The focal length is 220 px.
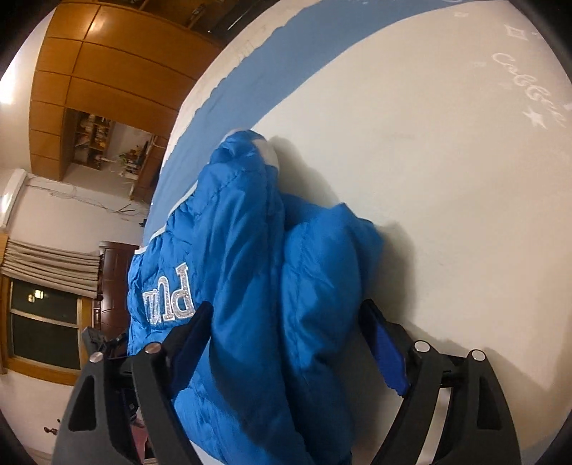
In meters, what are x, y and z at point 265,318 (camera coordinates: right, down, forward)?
(-0.009, 0.033, 0.092)

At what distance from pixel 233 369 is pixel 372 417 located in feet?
0.265

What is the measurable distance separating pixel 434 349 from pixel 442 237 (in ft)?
0.171

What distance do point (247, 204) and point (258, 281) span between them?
38 mm

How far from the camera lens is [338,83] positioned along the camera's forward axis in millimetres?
148

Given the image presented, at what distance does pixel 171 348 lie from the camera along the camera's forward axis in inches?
2.74

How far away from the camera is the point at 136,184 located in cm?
218.2

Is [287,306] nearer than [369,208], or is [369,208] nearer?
[287,306]

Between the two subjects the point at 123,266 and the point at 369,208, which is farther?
the point at 123,266

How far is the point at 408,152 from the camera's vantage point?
0.336 ft

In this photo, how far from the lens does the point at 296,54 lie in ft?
0.671

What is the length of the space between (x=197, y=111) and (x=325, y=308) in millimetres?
579

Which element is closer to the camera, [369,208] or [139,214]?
[369,208]

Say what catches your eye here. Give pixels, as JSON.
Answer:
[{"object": "window", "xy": [43, 322]}, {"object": "wardrobe", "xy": [89, 72]}]

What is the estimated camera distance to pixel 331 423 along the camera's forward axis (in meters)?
0.075

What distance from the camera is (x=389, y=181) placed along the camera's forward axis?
11.0 centimetres

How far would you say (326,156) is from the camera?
0.145 meters

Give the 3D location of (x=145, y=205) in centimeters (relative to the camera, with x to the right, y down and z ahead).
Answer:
(-187.0, -49.7, 245.2)
